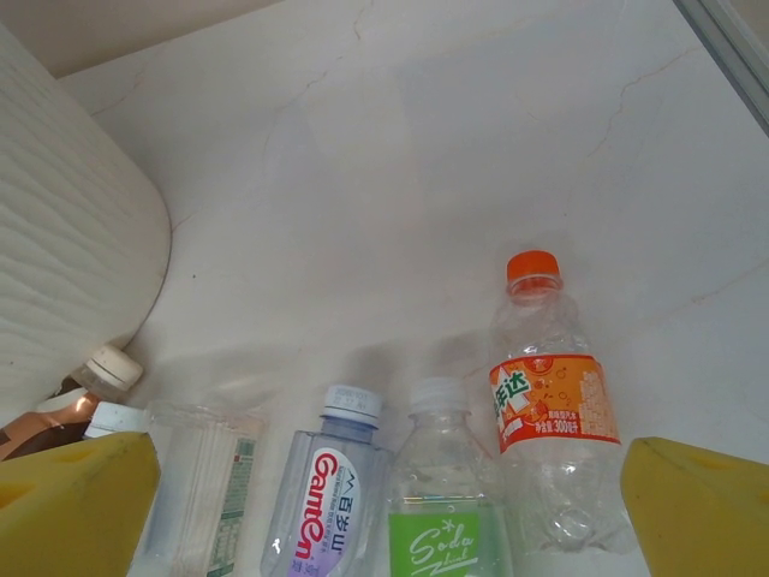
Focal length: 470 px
In the real scene, the green Soda bottle at column 451, row 517 and the Ganten bottle at column 331, row 493 are separated by 5.8 cm, point to point.
The orange-label bottle at column 547, row 403 is roughly 5.4 cm across.
The distance from the camera to the Ganten bottle at column 331, row 493 is 22.5 cm.
